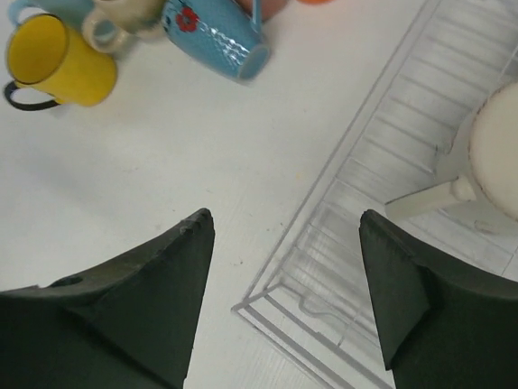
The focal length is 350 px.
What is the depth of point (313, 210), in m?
0.39
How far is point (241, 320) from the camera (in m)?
0.39
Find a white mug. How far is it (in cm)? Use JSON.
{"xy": [506, 177], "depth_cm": 21.0}
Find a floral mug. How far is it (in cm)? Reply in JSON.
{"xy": [208, 25], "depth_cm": 37.0}
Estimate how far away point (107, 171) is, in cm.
45.5
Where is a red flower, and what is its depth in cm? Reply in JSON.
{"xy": [187, 19], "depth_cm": 37.2}
